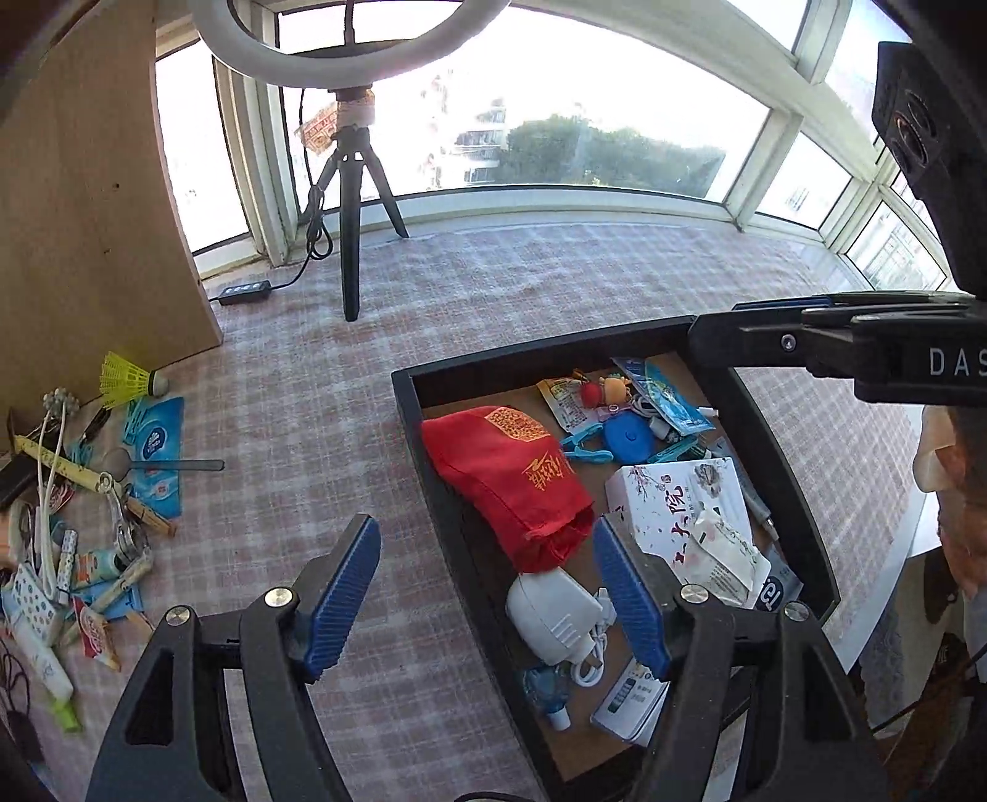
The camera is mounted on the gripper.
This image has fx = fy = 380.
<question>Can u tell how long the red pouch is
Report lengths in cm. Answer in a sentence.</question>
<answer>The maximum extent of the red pouch is roughly 11.3 centimetres.</answer>
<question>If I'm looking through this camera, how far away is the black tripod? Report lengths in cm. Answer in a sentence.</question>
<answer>From the viewpoint of this photo, the black tripod is 24.0 centimetres away.</answer>
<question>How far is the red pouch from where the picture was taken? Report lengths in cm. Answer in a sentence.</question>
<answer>The depth of the red pouch is 23.1 centimetres.</answer>
